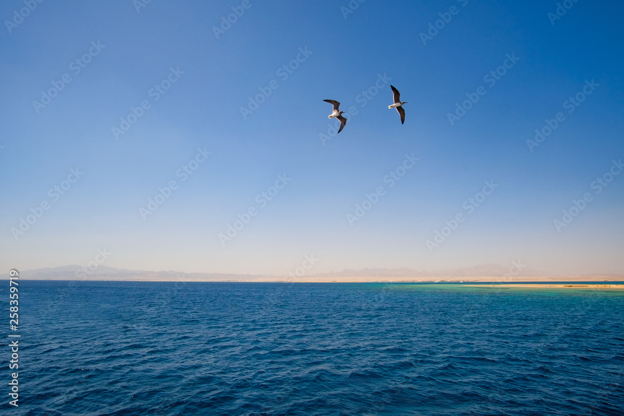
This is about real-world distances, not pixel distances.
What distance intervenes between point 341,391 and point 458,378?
26.8ft

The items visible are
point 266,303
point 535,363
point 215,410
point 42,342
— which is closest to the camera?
point 215,410

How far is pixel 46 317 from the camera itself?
4291 centimetres

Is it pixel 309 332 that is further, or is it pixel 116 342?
pixel 309 332

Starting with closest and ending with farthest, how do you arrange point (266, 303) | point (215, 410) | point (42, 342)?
point (215, 410)
point (42, 342)
point (266, 303)

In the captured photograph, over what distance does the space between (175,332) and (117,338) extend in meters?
5.73

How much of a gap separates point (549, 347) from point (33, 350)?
46587 millimetres

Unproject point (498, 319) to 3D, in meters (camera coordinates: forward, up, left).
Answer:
(43.94, -17.00, -28.60)

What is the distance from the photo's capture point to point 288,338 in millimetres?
30312

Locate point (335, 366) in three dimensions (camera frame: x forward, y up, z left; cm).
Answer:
(2139, -1181, -174)

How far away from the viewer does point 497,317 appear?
45.2 meters

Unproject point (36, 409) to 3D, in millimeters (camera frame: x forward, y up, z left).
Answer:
(14672, -10299, 14077)

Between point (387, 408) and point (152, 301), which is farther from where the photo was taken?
point (152, 301)

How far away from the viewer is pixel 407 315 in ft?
159

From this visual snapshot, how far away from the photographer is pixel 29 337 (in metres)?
30.1

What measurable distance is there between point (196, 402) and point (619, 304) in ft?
294

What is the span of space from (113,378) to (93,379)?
3.85 ft

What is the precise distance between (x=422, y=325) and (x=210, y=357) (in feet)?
90.8

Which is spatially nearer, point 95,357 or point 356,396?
point 356,396

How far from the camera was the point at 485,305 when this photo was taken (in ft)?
207

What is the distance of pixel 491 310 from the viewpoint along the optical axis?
53969 mm

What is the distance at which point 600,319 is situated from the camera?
141ft

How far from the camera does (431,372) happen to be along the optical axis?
789 inches
